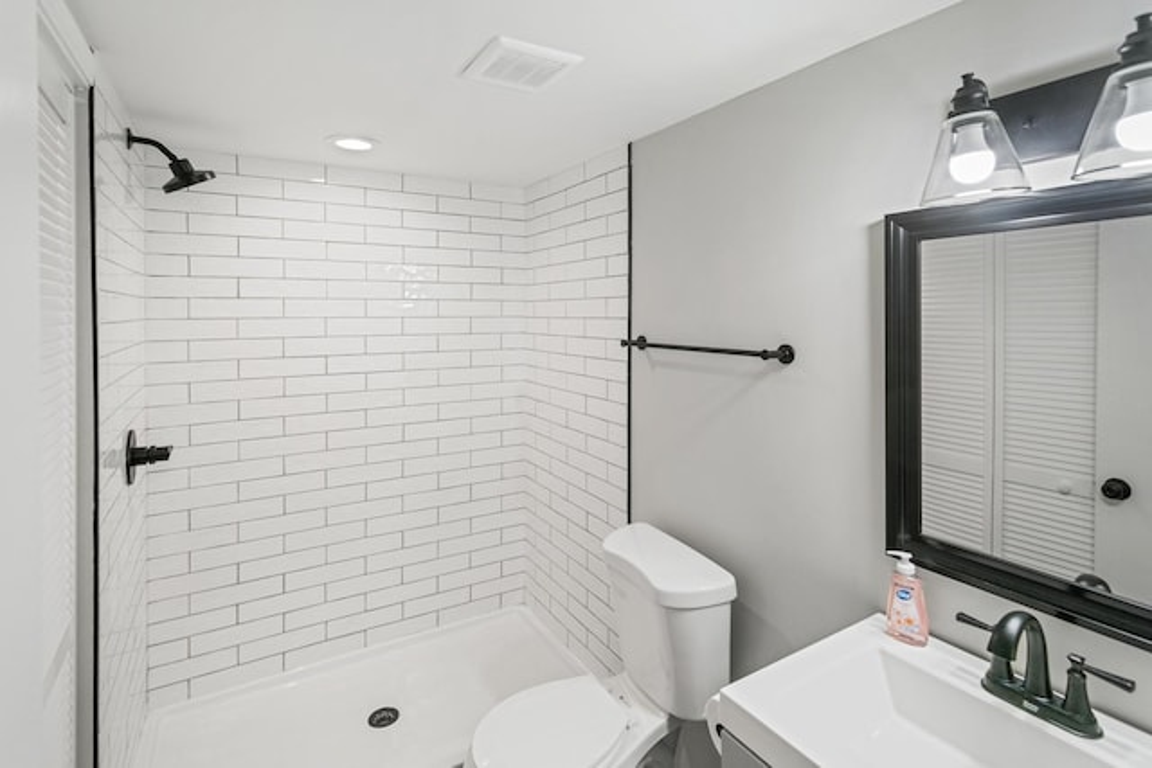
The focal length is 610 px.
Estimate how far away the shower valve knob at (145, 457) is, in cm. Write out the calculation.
Edge pixels: (132, 429), (132, 484)
True size ≈ 17.5 cm
Size in the image = 484 - 429 = 55 px
Distance from the camera = focal length * true size / size in the image = 610 * 17.5 / 55 = 194.1 cm
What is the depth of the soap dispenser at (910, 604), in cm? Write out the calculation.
Edge pixels: (907, 551), (907, 643)
True size ≈ 20.1 cm
Size in the image = 643 - 551 = 92 px
Distance from the camera = focal length * true size / size in the image = 610 * 20.1 / 92 = 133.3 cm
